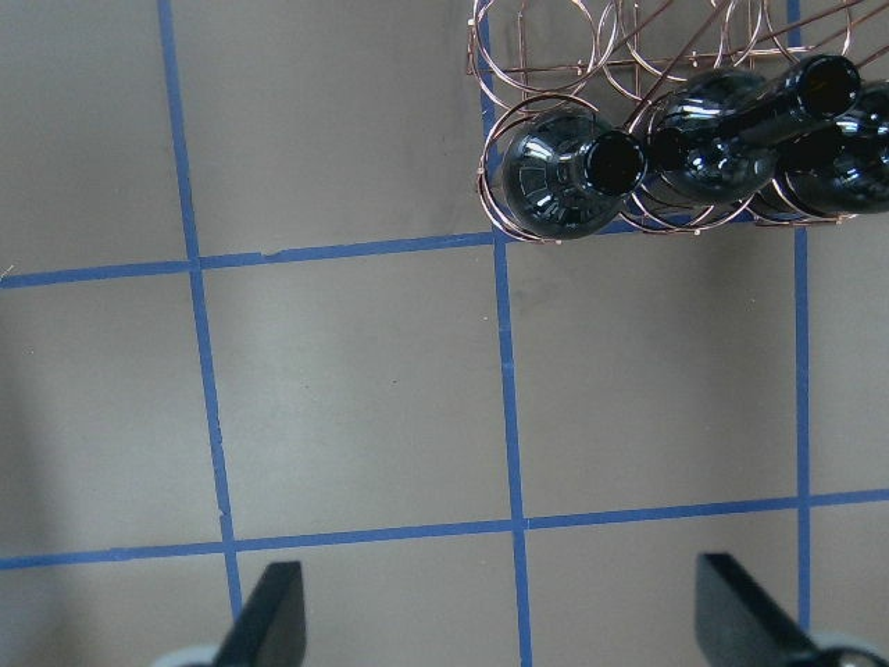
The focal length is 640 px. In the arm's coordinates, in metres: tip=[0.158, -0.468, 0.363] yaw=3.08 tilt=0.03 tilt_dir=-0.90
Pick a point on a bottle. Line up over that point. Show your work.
Bottle: pixel (570, 173)
Where the gripper would land: (474, 374)
Gap right in the picture ≈ 0.041 m
Gap up in the picture ≈ 0.120 m
Picture right, in the arm's axes = (cos(yaw), sin(yaw)) = (cos(3.08), sin(3.08)) = (-0.998, 0.062)
Picture up, in the arm's axes = (-sin(yaw), cos(yaw)) = (-0.062, -0.998)
Move = gap right × picture right + gap up × picture up = 0.041 × (-0.998, 0.062) + 0.120 × (-0.062, -0.998) = (-0.048, -0.117) m
Target = tip + move = (0.158, -0.468) + (-0.048, -0.117) = (0.110, -0.585) m
Length of the move = √((-0.048)² + (-0.117)²) = 0.126 m
Lined up before moving (within 0.02 m)? 0.126 ≥ 0.02, so no
